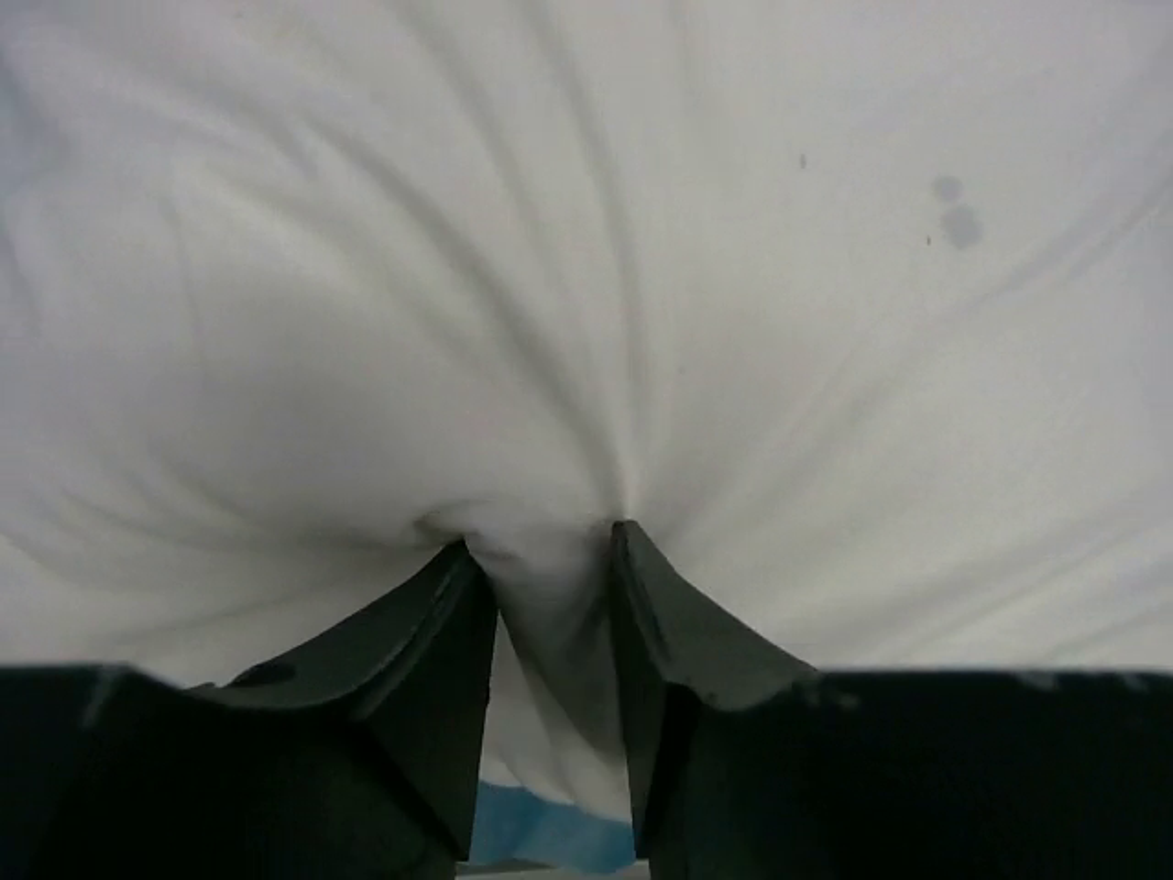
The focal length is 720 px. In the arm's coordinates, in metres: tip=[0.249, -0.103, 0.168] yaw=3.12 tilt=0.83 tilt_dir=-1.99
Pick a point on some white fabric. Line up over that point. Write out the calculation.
White fabric: at (783, 283)
Going straight down, the gripper lands at: (558, 531)
Gap right in the image ≈ 0.043 m
Gap up in the image ≈ 0.051 m
Image right, in the arm's axes = (cos(yaw), sin(yaw)) = (cos(3.12), sin(3.12)) = (-1.000, 0.022)
Image up, in the arm's axes = (-sin(yaw), cos(yaw)) = (-0.022, -1.000)
Move = gap right × image right + gap up × image up = 0.043 × (-1.000, 0.022) + 0.051 × (-0.022, -1.000) = (-0.044, -0.050) m
Target = tip + move = (0.249, -0.103) + (-0.044, -0.050) = (0.205, -0.153) m
Distance to move = √((-0.044)² + (-0.050)²) = 0.067 m
Lined up before the move (within 0.02 m)? 0.067 ≥ 0.02, so no
